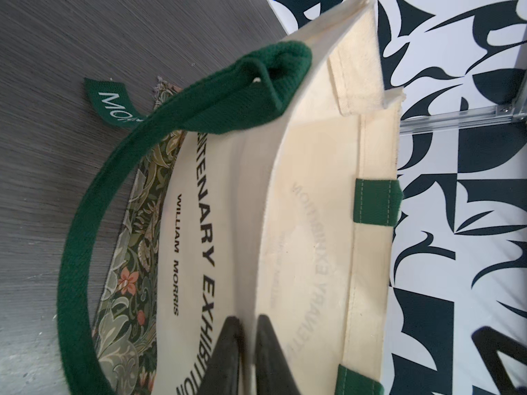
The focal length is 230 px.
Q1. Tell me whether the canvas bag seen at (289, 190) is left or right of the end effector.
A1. right

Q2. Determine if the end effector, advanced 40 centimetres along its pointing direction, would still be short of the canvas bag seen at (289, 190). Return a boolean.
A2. false

